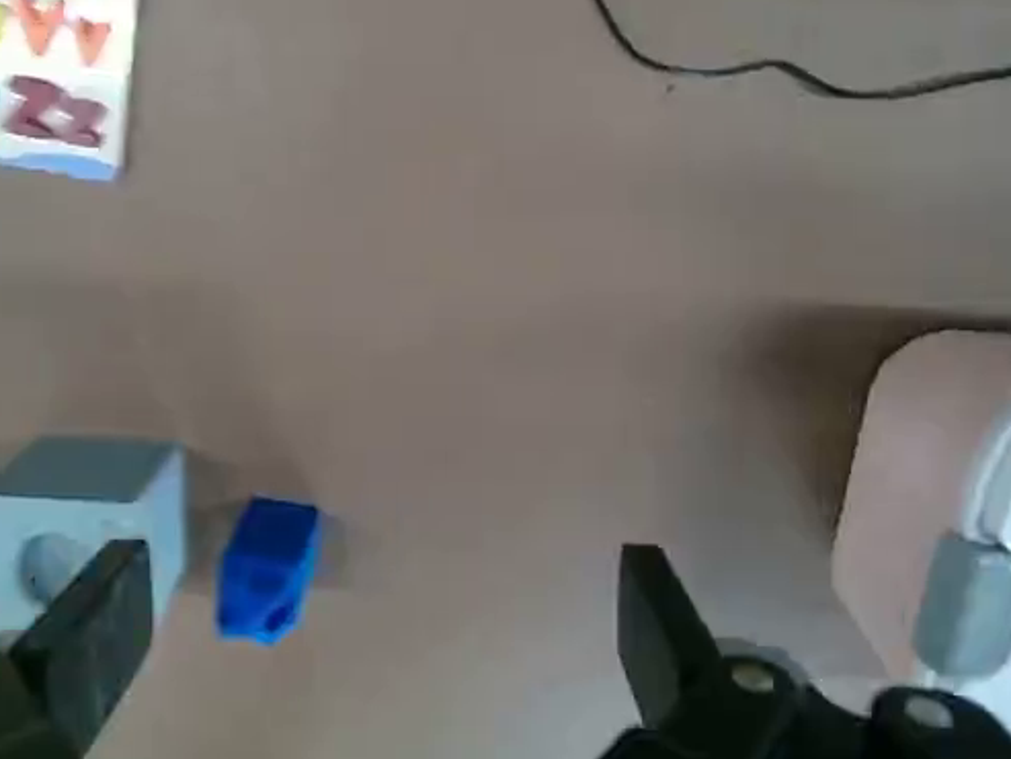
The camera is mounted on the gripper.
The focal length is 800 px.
1. Depth estimate for the blue toy @ 265,567, please.
around 444 millimetres
2. Tell me how wide the blue toy @ 265,567 is.
around 55 millimetres
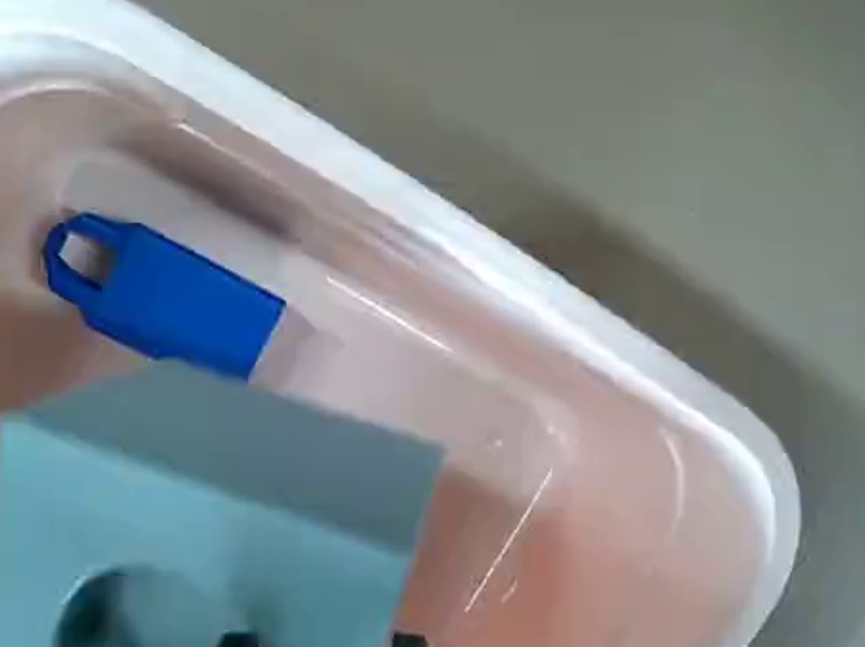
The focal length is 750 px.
3. Depth estimate for the small grey cube-like block @ 198,576, please.
around 149 millimetres
4. Tell me how wide the bright blue plastic toy @ 160,300 is.
around 49 millimetres
